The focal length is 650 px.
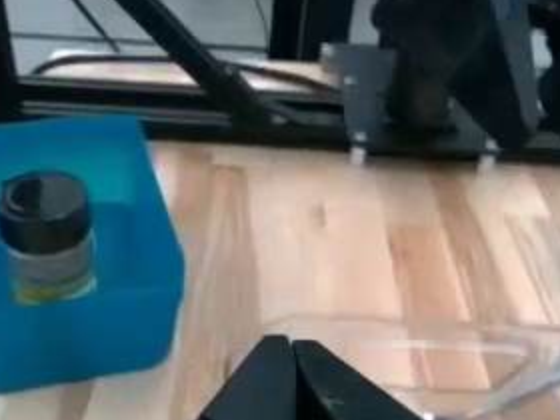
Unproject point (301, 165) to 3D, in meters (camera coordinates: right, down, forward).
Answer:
(0.016, -0.037, 0.550)

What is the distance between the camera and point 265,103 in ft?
1.839

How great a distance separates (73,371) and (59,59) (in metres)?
0.429

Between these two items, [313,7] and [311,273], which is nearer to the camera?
[311,273]

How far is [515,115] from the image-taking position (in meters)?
0.192

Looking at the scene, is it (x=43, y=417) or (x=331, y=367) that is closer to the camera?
(x=331, y=367)

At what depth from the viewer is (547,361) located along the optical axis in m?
0.391

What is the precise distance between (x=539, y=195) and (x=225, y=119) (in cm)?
26.5

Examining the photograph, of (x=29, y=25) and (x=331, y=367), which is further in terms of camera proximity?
(x=29, y=25)

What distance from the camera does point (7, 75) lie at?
0.534 m

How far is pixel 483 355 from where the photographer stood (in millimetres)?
391

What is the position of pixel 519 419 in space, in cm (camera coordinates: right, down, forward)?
(12.8, 11.3, 35.3)

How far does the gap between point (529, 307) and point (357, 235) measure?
0.124 metres

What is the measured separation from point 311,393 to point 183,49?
0.466 metres

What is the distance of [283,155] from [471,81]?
360 millimetres

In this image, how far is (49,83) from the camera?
1.948 feet

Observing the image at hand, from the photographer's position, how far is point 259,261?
443mm

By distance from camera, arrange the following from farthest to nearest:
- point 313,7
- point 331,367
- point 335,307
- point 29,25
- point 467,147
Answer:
point 29,25
point 313,7
point 467,147
point 335,307
point 331,367

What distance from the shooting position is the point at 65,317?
31.4cm

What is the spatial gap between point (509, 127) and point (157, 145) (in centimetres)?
40.1

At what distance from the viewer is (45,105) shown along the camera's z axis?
577 mm

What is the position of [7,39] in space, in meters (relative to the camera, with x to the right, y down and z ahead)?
(-0.223, -0.139, 0.526)

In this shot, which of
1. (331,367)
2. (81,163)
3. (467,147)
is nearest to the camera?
(331,367)
